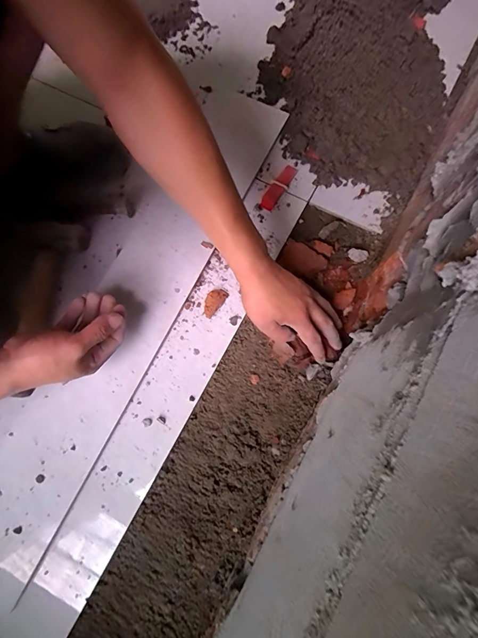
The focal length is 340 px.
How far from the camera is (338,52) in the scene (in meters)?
0.58

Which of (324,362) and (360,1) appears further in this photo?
(360,1)

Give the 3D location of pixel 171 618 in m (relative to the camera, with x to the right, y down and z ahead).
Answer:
(-0.082, 0.364, 0.416)

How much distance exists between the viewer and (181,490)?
1.492 feet

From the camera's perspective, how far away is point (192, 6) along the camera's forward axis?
2.156 feet

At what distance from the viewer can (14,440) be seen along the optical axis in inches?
18.32

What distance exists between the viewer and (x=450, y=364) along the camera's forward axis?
17.0 centimetres

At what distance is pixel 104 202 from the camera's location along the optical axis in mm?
550

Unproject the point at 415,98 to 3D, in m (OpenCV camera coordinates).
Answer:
(0.293, -0.366, 0.569)

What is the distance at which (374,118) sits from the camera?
1.817 ft

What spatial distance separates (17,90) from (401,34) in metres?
0.62

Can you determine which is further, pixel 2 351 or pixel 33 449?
pixel 33 449

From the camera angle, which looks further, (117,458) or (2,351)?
(117,458)

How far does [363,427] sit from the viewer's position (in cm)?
24.0

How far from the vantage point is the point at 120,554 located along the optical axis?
437 millimetres

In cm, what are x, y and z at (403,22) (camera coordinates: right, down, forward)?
(28.7, -51.9, 59.9)

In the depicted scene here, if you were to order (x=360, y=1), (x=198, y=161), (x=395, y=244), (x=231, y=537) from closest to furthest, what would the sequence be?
(x=198, y=161) < (x=231, y=537) < (x=395, y=244) < (x=360, y=1)

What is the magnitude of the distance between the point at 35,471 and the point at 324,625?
0.43 meters

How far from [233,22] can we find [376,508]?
817mm

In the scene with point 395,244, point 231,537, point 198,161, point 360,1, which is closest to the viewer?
point 198,161

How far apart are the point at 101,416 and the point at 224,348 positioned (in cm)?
19.1

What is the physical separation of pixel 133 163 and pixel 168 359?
0.32m

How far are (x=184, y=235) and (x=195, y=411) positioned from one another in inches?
10.31
